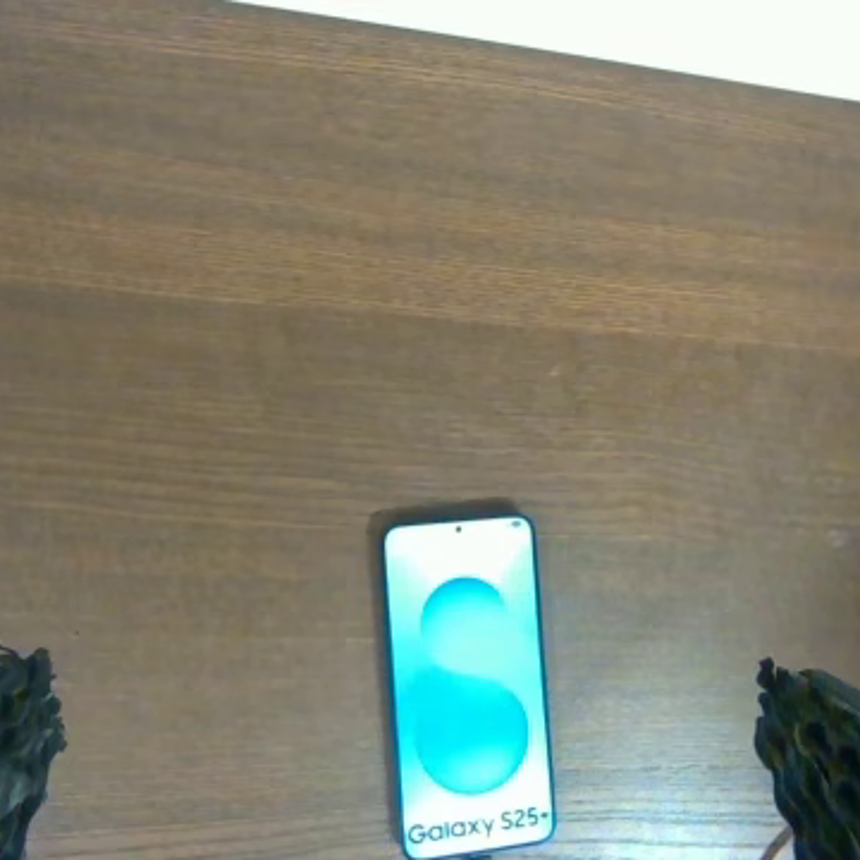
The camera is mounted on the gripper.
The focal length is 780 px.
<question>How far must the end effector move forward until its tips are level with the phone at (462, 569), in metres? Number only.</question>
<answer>0.23</answer>
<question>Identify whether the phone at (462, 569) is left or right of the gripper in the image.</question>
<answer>right</answer>
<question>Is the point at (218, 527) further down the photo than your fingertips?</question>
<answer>no</answer>
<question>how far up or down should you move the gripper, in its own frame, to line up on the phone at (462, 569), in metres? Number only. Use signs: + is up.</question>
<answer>-0.15</answer>
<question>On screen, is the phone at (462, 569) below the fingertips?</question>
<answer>no</answer>
